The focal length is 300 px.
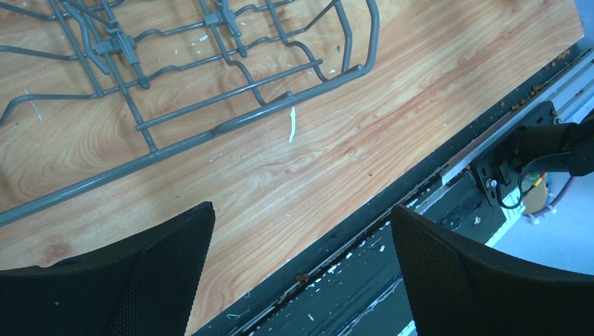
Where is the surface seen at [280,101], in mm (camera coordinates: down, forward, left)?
(-42, 183, 13)

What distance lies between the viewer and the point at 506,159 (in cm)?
40.5

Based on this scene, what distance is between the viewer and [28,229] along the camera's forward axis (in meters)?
0.208

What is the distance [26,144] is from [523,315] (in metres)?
0.282

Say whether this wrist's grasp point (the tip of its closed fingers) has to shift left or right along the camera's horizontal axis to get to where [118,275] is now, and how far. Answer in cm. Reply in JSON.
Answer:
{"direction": "left", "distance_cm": 4.4}

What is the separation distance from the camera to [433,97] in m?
0.363

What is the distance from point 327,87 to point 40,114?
202mm

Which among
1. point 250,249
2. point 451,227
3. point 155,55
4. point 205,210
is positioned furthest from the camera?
point 451,227

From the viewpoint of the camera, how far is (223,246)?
0.262 meters

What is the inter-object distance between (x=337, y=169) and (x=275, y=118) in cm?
8.1

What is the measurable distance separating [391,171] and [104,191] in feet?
0.895

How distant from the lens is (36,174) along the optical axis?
0.209 metres

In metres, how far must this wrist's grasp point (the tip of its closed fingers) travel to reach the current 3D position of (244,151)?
0.135

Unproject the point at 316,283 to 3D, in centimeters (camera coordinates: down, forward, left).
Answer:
(11.2, 30.1, -1.4)

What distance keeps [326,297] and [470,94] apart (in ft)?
1.016

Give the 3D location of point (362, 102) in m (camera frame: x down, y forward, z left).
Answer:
(-0.073, 0.321, -0.064)

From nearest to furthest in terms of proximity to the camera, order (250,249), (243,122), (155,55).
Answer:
(243,122) → (155,55) → (250,249)

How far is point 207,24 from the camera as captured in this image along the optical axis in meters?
0.249

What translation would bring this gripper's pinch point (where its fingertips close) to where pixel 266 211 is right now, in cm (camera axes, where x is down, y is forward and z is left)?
(1.9, 12.9, 3.2)

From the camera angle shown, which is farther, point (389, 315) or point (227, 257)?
point (389, 315)

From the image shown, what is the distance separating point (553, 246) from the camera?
459 millimetres

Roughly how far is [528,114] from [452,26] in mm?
184

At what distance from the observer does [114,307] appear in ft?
0.233

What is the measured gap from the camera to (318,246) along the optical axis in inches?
12.31

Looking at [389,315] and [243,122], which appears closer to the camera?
[243,122]

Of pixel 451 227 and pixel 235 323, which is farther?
pixel 451 227

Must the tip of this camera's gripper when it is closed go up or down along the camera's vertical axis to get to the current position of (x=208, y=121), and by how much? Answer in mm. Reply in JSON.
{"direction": "up", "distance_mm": 61}
